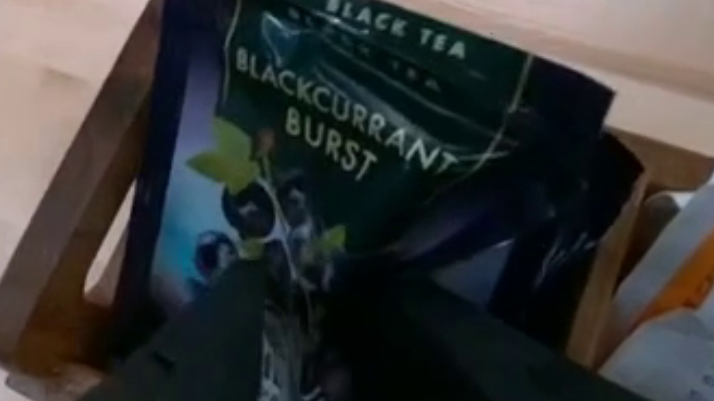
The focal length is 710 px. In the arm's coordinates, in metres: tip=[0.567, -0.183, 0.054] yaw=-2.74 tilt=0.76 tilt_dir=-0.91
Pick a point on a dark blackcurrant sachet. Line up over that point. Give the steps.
Dark blackcurrant sachet: pixel (357, 185)
Spot straight below the gripper: (324, 287)
Offset right in the image ≈ 0.007 m
Offset up in the image ≈ 0.010 m
Image right, in the arm's axes = (cos(yaw), sin(yaw)) = (cos(-2.74), sin(-2.74)) = (-0.920, -0.391)
Image up, in the arm's axes = (-sin(yaw), cos(yaw)) = (0.391, -0.920)
Move = offset right * image right + offset up * image up = 0.007 * (-0.920, -0.391) + 0.010 * (0.391, -0.920) = (-0.003, -0.012) m
New position = tip + move = (0.567, -0.183) + (-0.003, -0.012) = (0.564, -0.195) m
Distance to move = sqrt((-0.003)^2 + (-0.012)^2) = 0.012 m
Lined up before moving (within 0.02 m)? 0.012 < 0.02, so yes
